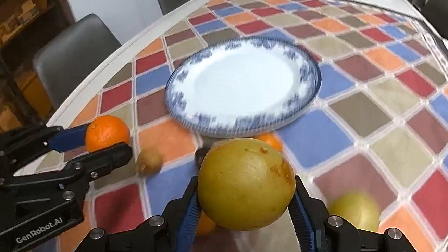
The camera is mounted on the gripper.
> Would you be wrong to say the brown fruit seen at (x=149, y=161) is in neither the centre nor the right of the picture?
No.
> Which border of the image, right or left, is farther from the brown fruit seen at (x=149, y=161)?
Right.
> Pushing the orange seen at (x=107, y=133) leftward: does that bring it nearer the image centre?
No.
